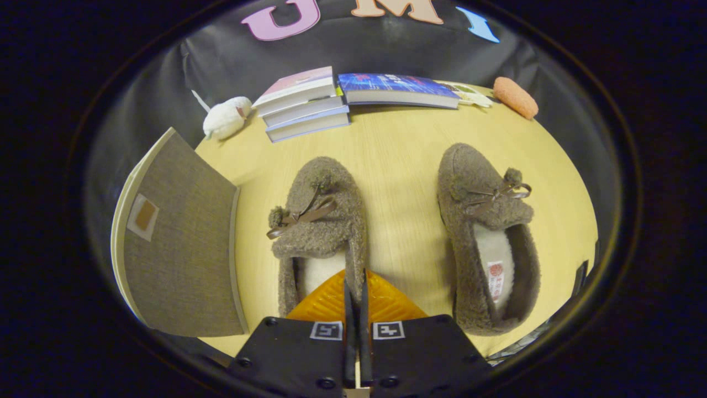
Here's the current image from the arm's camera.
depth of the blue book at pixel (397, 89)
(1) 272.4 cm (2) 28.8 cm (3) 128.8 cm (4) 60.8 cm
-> 2
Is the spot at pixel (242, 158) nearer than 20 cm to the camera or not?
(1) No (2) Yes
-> 1
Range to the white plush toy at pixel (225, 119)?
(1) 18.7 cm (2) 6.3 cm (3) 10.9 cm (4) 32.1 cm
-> 4
